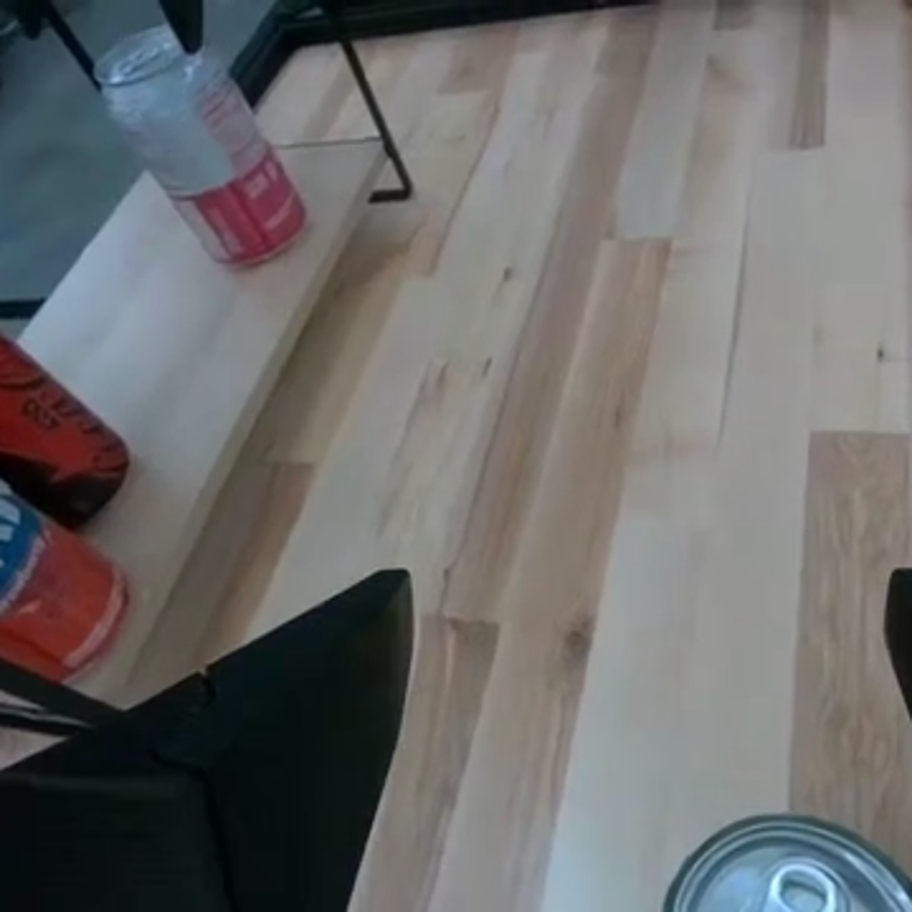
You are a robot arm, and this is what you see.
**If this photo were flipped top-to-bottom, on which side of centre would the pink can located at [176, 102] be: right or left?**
Left

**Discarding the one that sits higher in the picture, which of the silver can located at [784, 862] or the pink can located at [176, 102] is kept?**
The silver can

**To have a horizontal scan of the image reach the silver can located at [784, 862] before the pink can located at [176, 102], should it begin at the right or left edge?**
Right

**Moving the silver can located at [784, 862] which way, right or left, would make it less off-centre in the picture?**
Left

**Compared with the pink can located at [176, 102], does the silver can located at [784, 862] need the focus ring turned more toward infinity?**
No

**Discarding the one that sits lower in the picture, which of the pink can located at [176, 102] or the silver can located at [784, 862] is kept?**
The pink can

